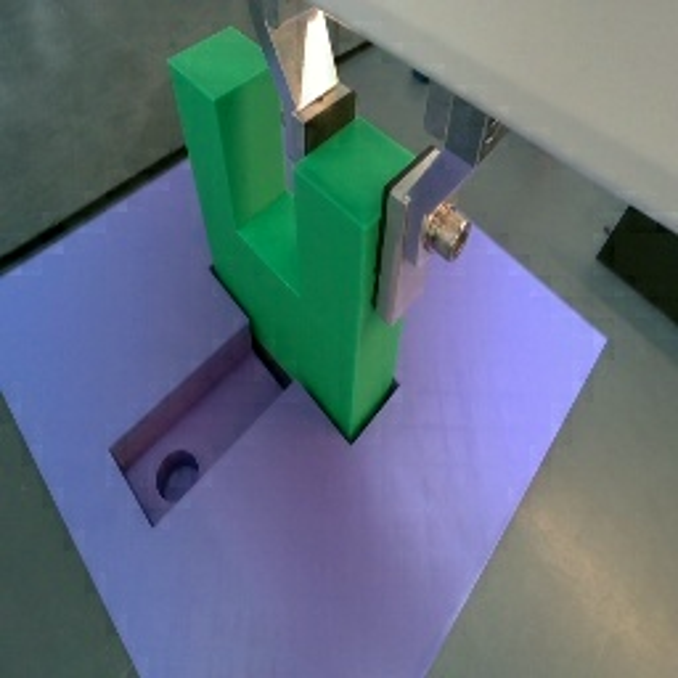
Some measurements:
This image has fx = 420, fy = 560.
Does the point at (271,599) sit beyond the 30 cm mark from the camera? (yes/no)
no

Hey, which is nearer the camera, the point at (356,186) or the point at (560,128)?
point at (560,128)

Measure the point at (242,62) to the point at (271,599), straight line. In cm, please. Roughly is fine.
15

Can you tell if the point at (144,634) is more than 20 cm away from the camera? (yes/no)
no

